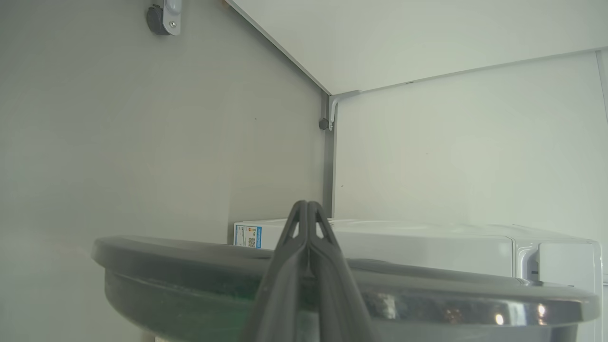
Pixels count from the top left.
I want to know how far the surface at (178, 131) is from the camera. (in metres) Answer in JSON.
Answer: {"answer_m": 0.516}
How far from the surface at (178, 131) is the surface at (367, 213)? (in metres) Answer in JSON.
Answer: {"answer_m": 0.815}
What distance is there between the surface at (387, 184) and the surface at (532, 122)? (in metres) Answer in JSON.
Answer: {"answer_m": 0.543}
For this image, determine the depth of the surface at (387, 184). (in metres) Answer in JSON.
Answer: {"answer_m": 1.015}
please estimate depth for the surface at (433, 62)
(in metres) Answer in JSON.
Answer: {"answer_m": 0.894}
